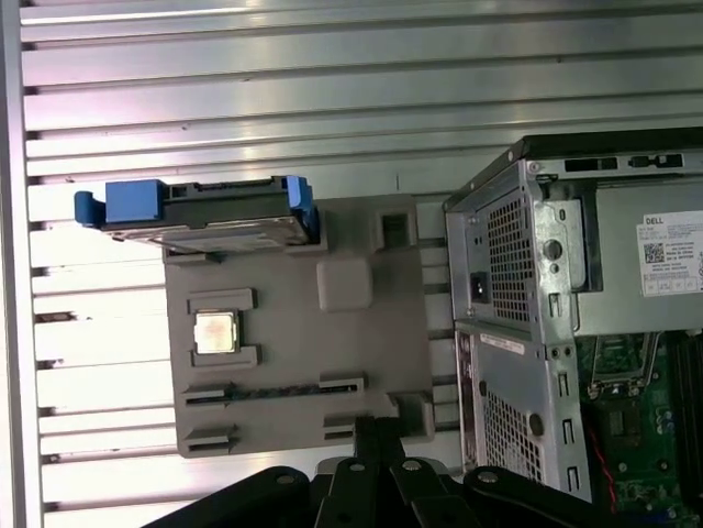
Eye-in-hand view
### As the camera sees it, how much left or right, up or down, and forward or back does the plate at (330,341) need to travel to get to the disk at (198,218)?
0.061 m left, 0.087 m up, 0.145 m back

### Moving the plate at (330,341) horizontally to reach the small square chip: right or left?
left

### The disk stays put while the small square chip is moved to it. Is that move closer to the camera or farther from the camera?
closer

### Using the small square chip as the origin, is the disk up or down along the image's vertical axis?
up

